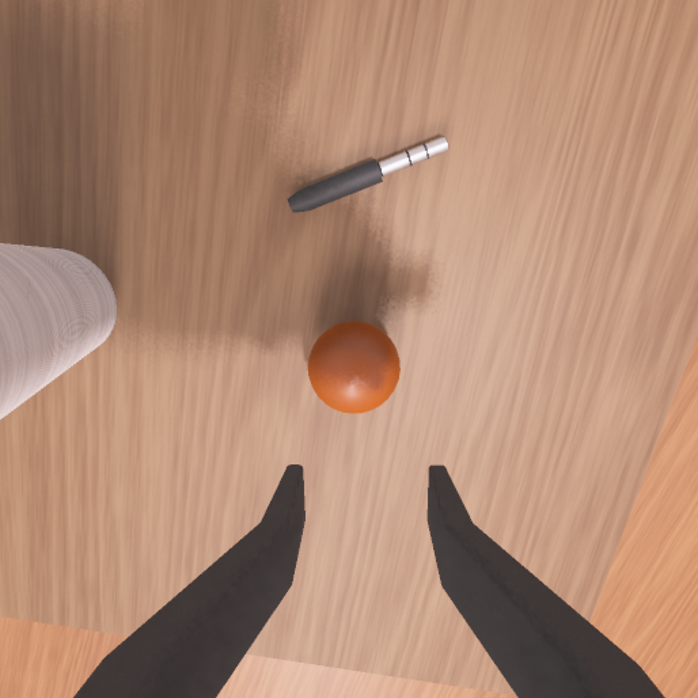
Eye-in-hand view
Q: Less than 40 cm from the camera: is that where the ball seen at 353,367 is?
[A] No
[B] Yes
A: [B]
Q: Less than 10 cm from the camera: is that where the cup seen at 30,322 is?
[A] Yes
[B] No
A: [B]
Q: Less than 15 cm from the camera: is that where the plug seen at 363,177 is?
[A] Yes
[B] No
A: [B]
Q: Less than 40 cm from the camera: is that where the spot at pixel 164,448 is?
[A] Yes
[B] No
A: [A]
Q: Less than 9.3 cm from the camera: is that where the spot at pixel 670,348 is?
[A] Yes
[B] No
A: [B]
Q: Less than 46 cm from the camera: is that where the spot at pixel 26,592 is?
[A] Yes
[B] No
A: [A]
